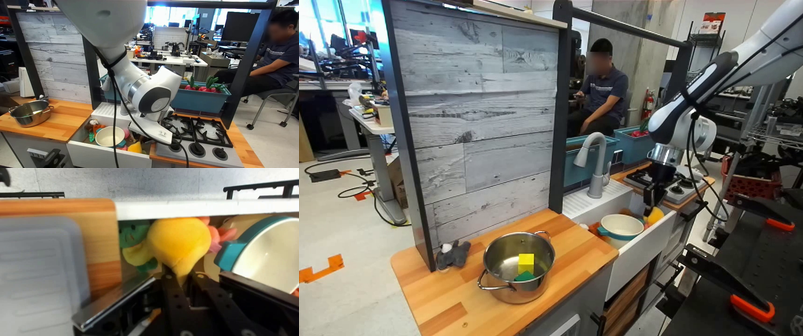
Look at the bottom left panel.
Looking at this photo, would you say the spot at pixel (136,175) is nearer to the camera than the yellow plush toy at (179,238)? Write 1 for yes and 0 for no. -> 0
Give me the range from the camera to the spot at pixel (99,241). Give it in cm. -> 10
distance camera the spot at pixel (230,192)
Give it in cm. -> 51
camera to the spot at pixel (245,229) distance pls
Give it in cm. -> 18
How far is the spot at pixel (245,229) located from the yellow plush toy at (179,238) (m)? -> 0.09
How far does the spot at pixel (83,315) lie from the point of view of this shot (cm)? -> 8
